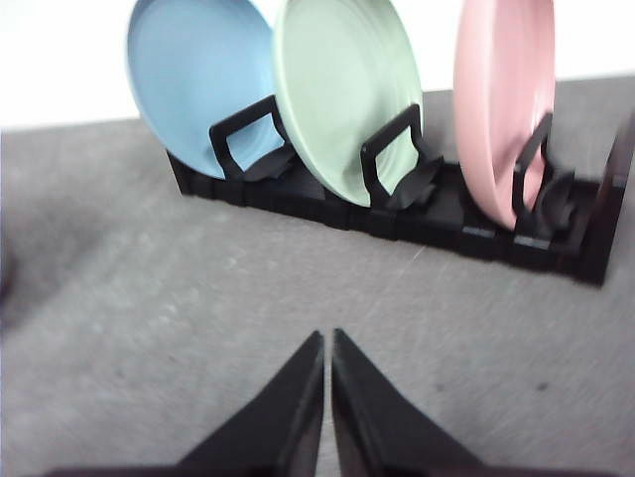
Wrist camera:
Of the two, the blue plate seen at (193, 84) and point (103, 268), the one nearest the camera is point (103, 268).
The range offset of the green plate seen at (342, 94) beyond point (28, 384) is 4.1 inches.
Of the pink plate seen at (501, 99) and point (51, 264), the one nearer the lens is the pink plate seen at (501, 99).
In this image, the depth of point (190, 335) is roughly 12.0 inches.
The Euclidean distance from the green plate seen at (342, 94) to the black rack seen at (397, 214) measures 4.6 inches.
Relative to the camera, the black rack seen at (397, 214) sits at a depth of 14.2 inches.
